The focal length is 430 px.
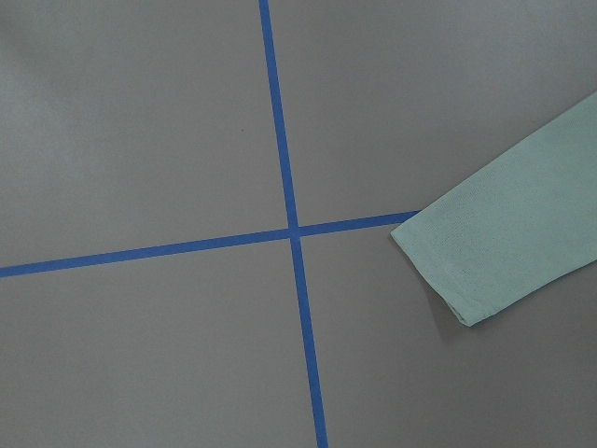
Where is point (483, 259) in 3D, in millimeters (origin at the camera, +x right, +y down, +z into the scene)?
(179, 31, 422)

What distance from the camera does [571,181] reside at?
0.43m

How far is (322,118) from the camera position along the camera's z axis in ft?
1.47

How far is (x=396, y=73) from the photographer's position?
45.3cm

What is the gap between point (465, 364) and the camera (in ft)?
1.34

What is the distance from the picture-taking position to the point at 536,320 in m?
0.41

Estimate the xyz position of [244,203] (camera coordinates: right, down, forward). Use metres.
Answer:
(-0.055, -0.024, 0.438)

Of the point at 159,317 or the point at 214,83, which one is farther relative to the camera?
the point at 214,83

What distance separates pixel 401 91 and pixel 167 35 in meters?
0.26

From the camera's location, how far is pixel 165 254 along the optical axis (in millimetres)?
433

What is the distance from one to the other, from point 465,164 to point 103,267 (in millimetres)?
378

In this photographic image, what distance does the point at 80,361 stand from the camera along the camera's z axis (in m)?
0.42

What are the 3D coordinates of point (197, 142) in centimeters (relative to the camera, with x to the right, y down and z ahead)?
(-10.5, -8.7, 44.9)

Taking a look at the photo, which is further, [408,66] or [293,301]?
[408,66]

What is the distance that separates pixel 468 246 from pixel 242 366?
0.25 metres

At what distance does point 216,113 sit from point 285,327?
23.0 centimetres

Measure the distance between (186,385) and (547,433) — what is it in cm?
33.9

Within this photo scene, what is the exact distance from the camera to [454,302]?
16.24 inches

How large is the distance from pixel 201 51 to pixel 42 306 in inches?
12.10

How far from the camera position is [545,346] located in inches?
16.10

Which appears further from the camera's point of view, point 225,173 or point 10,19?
point 10,19
